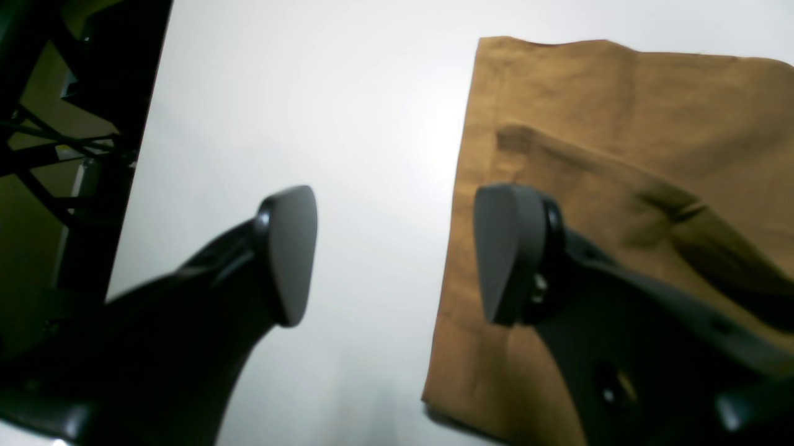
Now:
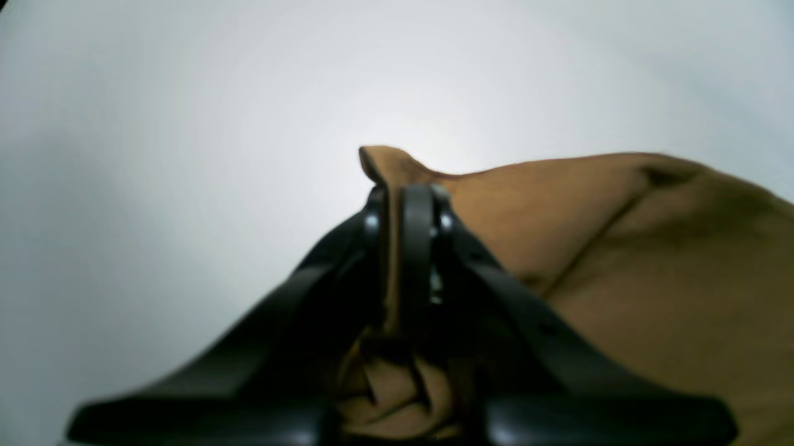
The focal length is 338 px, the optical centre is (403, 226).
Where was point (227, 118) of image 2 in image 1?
[378, 100]
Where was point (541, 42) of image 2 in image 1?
out of view
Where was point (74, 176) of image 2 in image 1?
[287, 162]
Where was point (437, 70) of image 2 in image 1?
[535, 20]
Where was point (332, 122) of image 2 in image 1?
[456, 84]
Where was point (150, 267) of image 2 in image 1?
[351, 210]
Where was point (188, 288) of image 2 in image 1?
[379, 219]
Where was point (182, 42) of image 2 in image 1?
[333, 54]
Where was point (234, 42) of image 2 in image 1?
[369, 44]
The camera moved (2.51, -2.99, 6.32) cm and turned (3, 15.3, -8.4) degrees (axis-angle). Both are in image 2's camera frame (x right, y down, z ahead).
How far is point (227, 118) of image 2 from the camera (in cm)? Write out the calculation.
In image 1: (378, 100)
Lens distortion: small
Corrected for the turn = (378, 100) rotated by (-3, -15.3, 8.4) degrees = (303, 105)
Shift in x = 303 - 227 = 76 px
Pixels from centre = 303 - 403 = -100 px
Depth = (focal length × move right - pixels from centre × move ahead) / shift = (338 × 2.51 - (-100) × 6.32) / 76 = (848.38 - (-632)) / 76 = 1480.38 / 76 = 19.5 cm
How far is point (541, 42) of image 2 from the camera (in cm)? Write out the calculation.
In image 1: out of view, so can't triangulate
Depth ≈ 19.3 cm
